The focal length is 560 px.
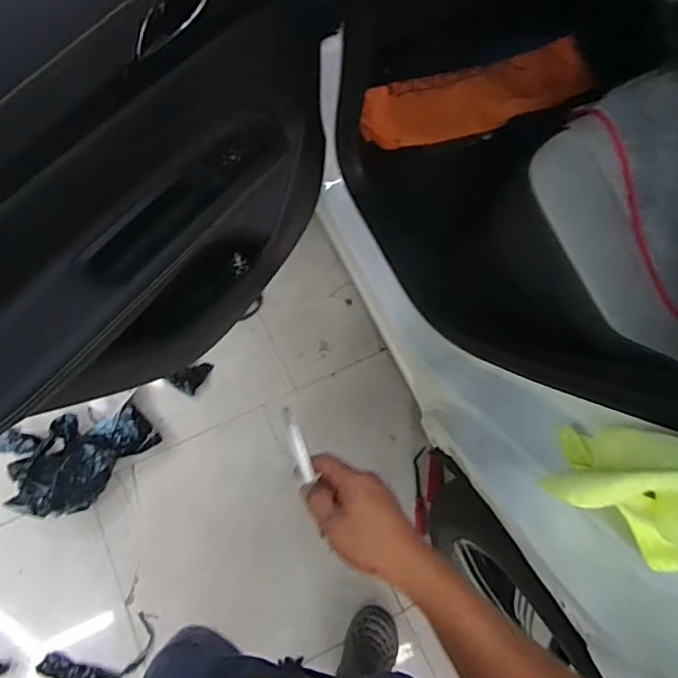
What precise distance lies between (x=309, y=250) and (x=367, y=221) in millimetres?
440

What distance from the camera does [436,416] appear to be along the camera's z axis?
104.6cm

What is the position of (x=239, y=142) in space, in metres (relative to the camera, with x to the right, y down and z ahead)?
(-0.133, -0.260, 0.724)

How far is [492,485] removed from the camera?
77.2 centimetres

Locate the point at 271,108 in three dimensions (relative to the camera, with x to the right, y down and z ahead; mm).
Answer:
(-93, -313, 746)

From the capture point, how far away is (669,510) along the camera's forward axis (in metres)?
0.527

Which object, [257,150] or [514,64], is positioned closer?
[257,150]

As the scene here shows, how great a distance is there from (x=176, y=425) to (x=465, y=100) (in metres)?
1.117

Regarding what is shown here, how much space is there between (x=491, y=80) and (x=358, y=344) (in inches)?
29.72

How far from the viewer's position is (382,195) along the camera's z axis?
4.004ft

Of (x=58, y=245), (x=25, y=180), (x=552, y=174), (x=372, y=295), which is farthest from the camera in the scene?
(x=372, y=295)

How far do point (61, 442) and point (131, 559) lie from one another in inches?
14.04

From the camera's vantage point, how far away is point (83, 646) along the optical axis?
4.374 feet

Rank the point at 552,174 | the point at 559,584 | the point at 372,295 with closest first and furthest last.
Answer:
the point at 559,584 → the point at 552,174 → the point at 372,295

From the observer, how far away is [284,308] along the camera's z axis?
65.37 inches

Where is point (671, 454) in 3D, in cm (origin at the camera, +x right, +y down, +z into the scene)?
(31.0, 10.8, 55.3)

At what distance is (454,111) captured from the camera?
1.355 meters

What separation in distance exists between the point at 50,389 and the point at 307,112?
21.95 inches

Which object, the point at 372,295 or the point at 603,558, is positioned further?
the point at 372,295

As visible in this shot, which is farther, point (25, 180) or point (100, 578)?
point (100, 578)

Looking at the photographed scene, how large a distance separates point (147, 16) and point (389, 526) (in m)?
0.494

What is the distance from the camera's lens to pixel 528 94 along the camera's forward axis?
136.4cm

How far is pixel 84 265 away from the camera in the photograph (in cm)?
62.3
